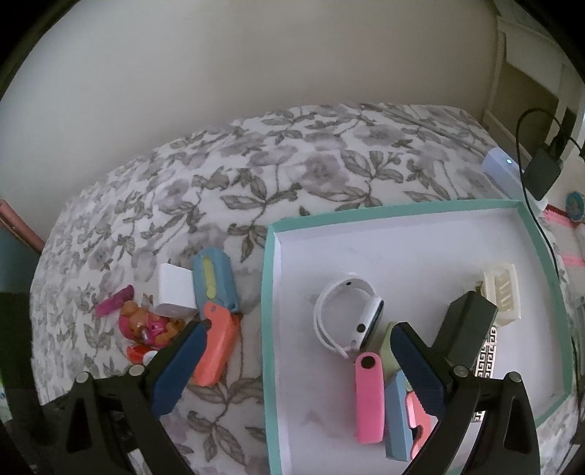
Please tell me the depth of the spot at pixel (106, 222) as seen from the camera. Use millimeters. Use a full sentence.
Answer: The spot at pixel (106, 222) has a depth from the camera of 315 millimeters.
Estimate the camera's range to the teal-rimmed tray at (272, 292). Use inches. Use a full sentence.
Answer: The teal-rimmed tray at (272, 292) has a depth from the camera of 6.9 inches.
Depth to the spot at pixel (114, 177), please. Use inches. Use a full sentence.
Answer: Along the camera's viewing axis, the spot at pixel (114, 177) is 16.0 inches out.
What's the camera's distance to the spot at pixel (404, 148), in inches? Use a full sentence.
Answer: From the viewpoint of this photo, the spot at pixel (404, 148) is 10.0 inches away.
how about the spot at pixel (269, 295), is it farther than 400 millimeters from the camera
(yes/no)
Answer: No.
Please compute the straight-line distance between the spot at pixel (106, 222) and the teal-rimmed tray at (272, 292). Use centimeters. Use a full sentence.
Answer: As the crow flies, the spot at pixel (106, 222) to the teal-rimmed tray at (272, 292) is 38.7 centimeters.
